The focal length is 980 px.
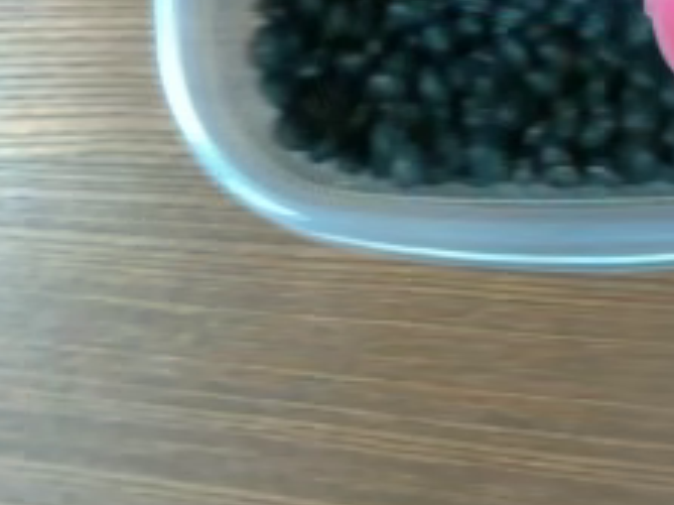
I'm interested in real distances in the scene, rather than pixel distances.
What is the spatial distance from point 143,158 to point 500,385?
114 mm

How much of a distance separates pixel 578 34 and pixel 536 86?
1.5 centimetres

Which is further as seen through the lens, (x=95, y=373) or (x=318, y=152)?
(x=95, y=373)

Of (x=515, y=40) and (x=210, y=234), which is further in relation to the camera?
(x=210, y=234)

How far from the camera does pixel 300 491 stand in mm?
268

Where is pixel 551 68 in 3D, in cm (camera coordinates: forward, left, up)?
(21.9, -4.9, 4.2)

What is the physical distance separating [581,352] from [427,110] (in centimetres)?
7.7

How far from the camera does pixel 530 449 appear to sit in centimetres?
25.6

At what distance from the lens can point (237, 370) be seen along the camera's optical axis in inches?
10.62

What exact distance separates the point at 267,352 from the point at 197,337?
2.0 cm

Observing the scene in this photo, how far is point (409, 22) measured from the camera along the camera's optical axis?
22.5 centimetres

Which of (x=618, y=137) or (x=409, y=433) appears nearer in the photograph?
(x=618, y=137)

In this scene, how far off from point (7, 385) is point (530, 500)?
146 mm

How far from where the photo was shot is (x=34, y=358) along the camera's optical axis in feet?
0.921

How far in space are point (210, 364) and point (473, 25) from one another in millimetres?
115

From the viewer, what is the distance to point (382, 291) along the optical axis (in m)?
0.261

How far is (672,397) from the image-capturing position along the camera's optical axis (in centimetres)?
24.8

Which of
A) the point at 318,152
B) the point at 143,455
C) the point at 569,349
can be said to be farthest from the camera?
the point at 143,455

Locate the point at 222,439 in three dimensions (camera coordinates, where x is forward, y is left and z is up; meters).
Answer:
(0.271, 0.030, -0.050)

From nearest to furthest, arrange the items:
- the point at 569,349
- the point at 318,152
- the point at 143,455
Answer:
1. the point at 318,152
2. the point at 569,349
3. the point at 143,455

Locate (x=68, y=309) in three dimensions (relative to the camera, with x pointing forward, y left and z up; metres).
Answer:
(0.278, 0.073, -0.015)

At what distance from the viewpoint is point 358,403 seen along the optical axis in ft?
0.866

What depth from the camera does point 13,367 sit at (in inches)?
11.10
